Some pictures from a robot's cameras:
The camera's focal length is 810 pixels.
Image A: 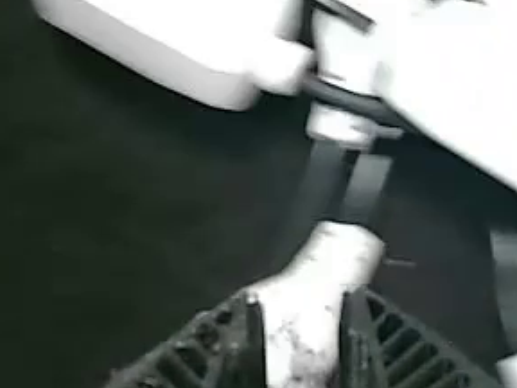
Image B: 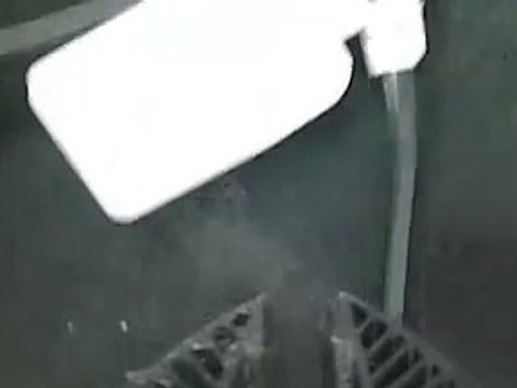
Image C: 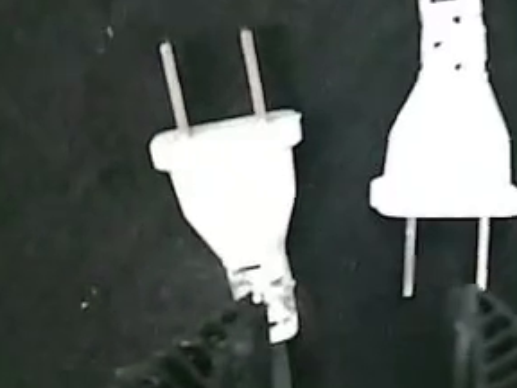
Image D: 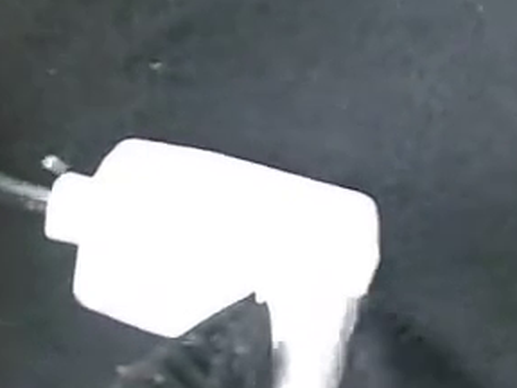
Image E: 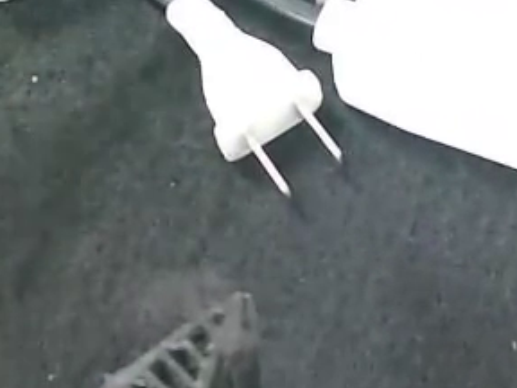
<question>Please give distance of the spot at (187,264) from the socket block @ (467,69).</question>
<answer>Approximately 2.8 inches.</answer>
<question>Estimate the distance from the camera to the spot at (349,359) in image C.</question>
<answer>Approximately 5.9 inches.</answer>
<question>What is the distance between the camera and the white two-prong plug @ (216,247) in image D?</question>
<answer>Approximately 5.6 inches.</answer>
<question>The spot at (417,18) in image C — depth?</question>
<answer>Approximately 5.3 inches.</answer>
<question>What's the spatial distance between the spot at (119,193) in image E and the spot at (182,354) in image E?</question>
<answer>Approximately 2.8 inches.</answer>
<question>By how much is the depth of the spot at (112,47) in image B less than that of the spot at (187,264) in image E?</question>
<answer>1.5 inches.</answer>
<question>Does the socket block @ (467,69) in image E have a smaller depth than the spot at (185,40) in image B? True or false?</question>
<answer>False.</answer>
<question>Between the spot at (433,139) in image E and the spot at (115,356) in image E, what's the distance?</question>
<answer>Approximately 3.1 inches.</answer>
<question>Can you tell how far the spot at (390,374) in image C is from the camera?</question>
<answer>Approximately 6.0 inches.</answer>
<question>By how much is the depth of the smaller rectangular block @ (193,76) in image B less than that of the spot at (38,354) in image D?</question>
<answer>1.6 inches.</answer>
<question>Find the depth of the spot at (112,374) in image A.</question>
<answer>Approximately 6.6 inches.</answer>
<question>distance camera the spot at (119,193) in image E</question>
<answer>Approximately 7.1 inches.</answer>
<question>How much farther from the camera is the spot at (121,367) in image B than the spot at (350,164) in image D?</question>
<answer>0.9 inches.</answer>
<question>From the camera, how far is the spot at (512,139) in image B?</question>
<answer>Approximately 6.2 inches.</answer>
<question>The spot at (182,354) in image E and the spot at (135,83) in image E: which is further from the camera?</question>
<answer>The spot at (135,83) in image E.</answer>
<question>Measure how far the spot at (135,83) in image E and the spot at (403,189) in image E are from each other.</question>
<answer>Approximately 2.5 inches.</answer>
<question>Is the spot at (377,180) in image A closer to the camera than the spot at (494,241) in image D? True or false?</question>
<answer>False.</answer>
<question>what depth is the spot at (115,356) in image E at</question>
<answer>Approximately 6.7 inches.</answer>
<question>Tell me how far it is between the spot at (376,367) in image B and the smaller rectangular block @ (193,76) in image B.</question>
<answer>Approximately 2.2 inches.</answer>
